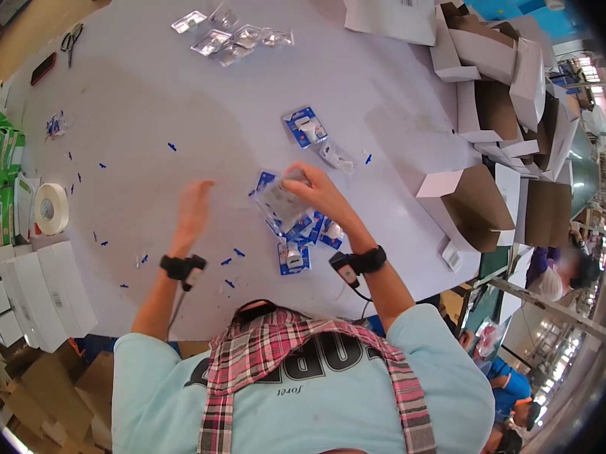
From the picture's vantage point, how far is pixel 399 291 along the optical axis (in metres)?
0.387

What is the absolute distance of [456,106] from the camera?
1.976 ft

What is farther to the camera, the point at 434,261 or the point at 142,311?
the point at 434,261

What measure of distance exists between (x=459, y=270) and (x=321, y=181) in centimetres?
67.5

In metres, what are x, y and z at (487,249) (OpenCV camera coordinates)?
(0.575, 0.077, 0.552)

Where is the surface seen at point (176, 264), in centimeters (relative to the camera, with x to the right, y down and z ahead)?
(-20.9, 6.4, 34.4)

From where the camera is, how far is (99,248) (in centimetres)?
46.9

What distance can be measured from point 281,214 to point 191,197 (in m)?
0.172

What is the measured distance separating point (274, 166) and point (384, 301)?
378mm

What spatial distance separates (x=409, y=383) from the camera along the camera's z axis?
174mm

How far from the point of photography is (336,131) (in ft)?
1.788

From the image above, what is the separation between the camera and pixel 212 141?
494mm

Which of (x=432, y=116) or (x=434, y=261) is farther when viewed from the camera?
(x=434, y=261)

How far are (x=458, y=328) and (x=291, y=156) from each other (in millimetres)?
1050

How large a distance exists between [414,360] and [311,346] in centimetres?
12.4

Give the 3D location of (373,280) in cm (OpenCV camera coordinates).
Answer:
(12.4, 9.4, 39.1)

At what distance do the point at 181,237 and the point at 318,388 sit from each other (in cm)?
32.4

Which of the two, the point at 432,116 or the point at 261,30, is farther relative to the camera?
the point at 432,116

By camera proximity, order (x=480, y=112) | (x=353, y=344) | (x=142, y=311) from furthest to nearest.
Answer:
1. (x=480, y=112)
2. (x=142, y=311)
3. (x=353, y=344)

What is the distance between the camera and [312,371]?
0.224 meters

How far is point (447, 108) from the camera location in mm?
599

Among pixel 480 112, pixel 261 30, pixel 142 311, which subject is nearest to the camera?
pixel 142 311

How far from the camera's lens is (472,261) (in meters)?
0.709
